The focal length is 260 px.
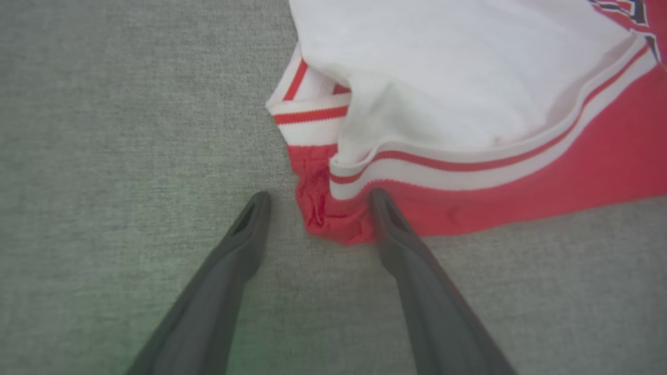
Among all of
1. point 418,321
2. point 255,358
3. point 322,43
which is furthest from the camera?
point 322,43

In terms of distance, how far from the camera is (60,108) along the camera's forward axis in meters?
0.10

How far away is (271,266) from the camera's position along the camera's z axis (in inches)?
3.65

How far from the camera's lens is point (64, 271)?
0.09 meters

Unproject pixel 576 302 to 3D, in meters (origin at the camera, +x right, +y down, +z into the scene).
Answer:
(0.103, 0.053, 0.102)

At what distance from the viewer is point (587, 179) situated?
4.36 inches

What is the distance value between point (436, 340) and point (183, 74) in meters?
0.13

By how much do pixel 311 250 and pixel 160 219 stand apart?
0.06 metres

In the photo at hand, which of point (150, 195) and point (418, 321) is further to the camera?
point (150, 195)

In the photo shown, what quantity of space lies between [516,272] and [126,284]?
5.81 inches

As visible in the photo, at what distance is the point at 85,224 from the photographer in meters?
0.09

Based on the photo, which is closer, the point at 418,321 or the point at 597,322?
the point at 418,321

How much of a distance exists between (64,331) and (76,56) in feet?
0.35

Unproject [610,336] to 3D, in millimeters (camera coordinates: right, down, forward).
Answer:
(121, 69, 102)

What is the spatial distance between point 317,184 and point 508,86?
0.313 feet

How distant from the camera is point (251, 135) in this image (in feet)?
0.33

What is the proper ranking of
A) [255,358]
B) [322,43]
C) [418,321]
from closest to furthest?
[418,321], [255,358], [322,43]

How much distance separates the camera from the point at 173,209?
93mm

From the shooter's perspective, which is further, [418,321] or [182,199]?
[182,199]

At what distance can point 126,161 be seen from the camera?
94 millimetres

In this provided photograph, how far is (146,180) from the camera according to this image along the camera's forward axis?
9.4 centimetres

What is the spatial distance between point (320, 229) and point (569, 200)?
111 millimetres

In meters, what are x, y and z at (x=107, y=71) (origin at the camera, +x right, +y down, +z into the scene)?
(-0.093, -0.044, 0.101)
